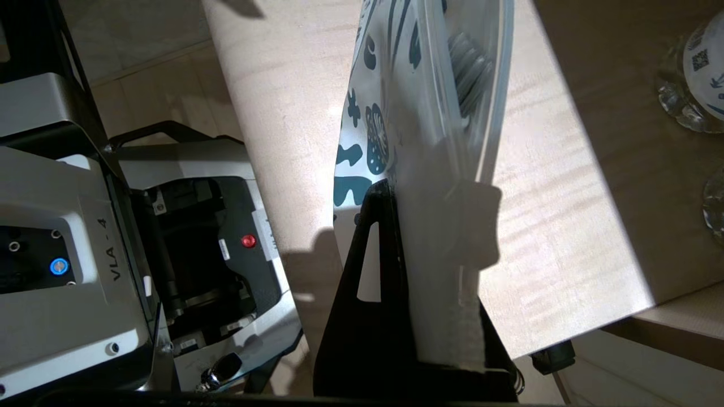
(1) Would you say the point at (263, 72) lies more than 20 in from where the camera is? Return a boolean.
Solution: false
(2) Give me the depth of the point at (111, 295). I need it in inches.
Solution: Roughly 12.6 in.
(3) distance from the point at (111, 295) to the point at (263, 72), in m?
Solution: Estimated: 0.247 m.
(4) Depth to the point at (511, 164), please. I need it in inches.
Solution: 8.9 in from the camera.
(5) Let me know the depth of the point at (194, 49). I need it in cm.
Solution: That's 105.3 cm.
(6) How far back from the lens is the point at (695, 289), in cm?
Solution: The point at (695, 289) sits about 22.4 cm away.
